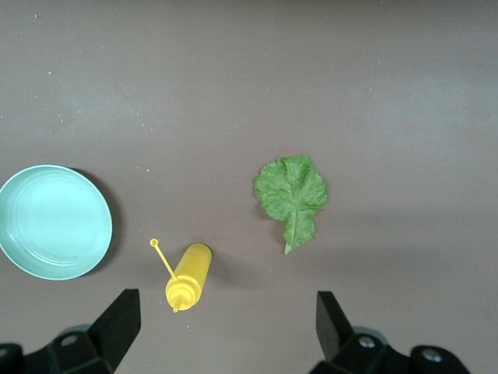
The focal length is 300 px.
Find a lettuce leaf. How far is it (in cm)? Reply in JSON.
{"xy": [289, 187], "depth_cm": 51.2}
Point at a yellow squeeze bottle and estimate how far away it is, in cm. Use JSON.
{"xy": [184, 287], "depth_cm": 38.7}
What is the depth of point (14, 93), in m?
0.498
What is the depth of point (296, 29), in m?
0.488
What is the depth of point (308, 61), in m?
0.494
